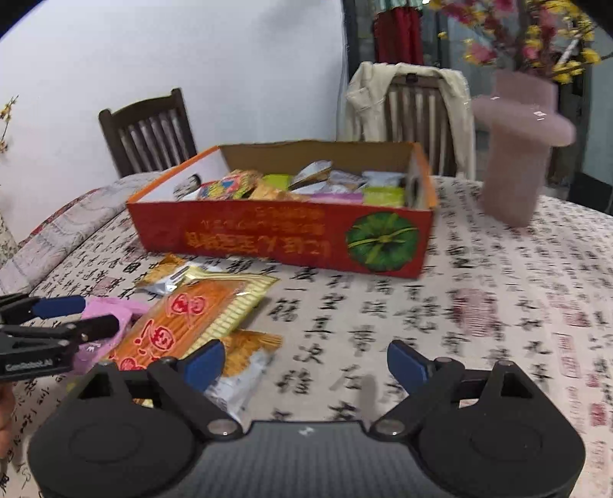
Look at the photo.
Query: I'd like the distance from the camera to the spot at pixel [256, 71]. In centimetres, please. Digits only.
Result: 138.1
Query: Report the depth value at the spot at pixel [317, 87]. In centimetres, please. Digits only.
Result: 141.9
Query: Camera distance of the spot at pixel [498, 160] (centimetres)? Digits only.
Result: 27.6
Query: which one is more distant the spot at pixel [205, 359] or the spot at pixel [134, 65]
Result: spot at pixel [134, 65]
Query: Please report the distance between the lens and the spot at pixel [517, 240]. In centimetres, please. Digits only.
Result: 27.2
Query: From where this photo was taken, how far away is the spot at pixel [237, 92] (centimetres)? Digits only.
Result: 134.3
